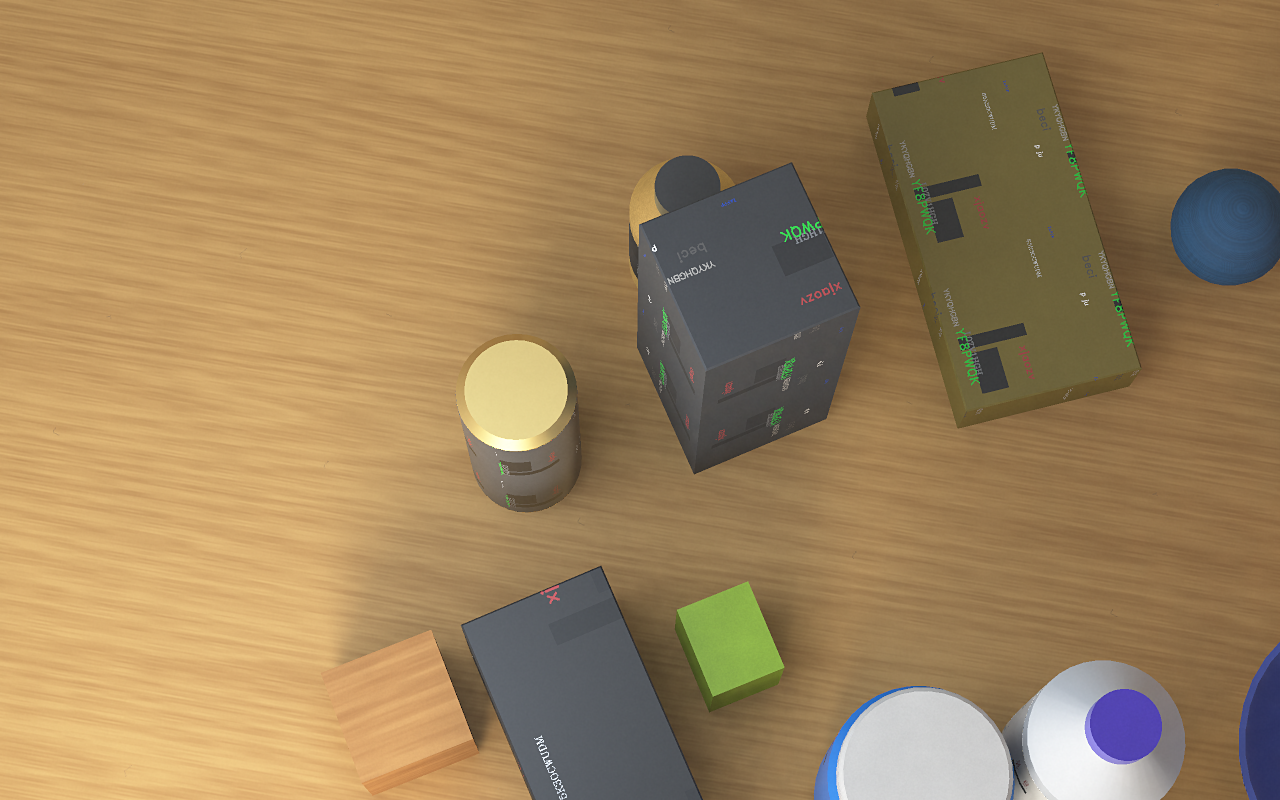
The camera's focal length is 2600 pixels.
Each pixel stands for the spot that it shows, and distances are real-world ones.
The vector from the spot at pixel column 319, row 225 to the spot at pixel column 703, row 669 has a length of 0.30m.
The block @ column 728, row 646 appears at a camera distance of 1.19m.
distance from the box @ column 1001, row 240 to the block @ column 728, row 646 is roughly 0.24m
